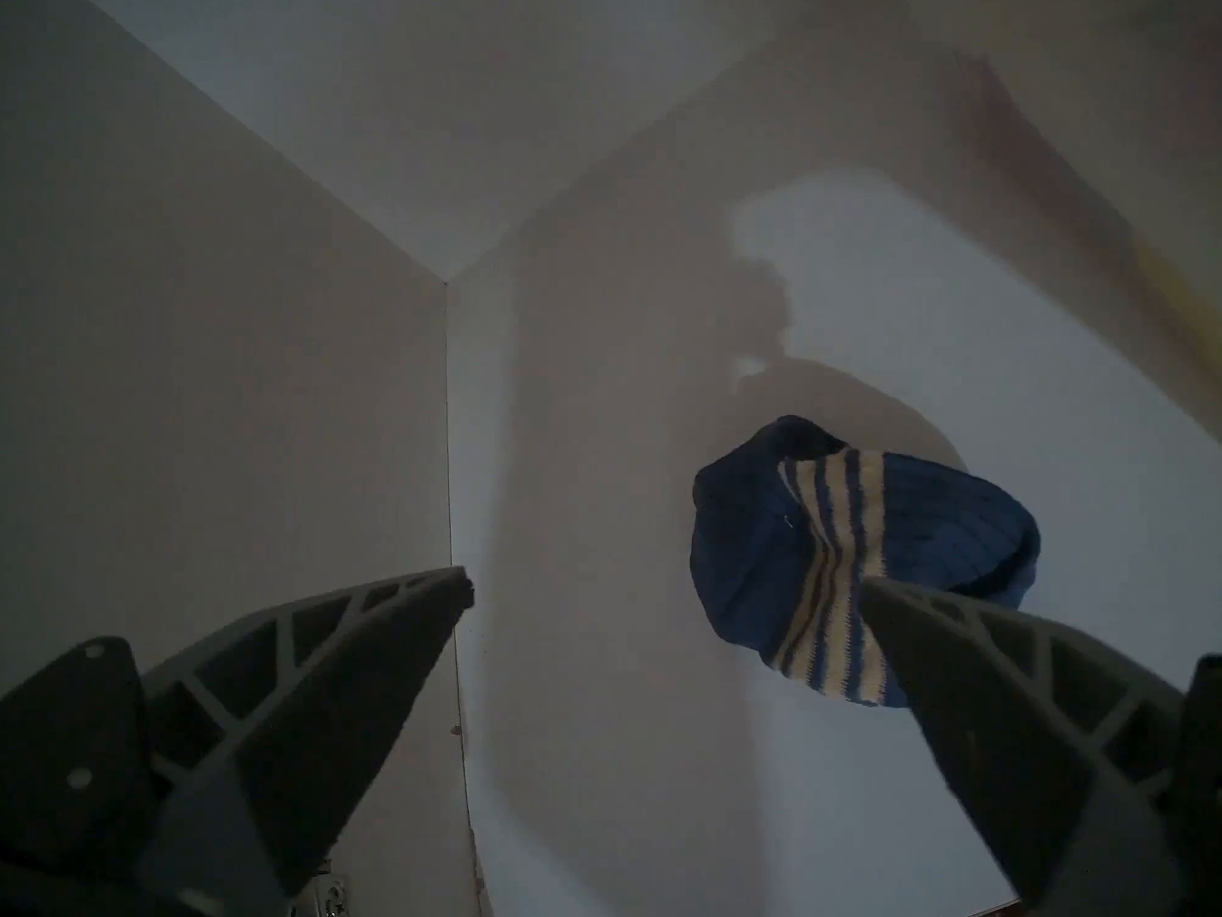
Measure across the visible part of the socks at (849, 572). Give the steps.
Real span ~ 8.3 cm
Endpoints: (811, 689), (890, 452)
Apparent span = sqrt((890 - 811)**2 + (689 - 452)**2) = 250 px
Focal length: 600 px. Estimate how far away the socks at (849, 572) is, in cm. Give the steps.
Depth = focal length * real span / apparent span = 600 * 8.3 / 250 = 19.9 cm
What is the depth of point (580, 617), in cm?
30.8
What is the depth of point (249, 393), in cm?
30.8
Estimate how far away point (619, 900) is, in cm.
23.2
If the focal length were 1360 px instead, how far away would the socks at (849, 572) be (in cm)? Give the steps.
Depth = focal length * real span / apparent span = 1360 * 8.3 / 250 = 45.2 cm
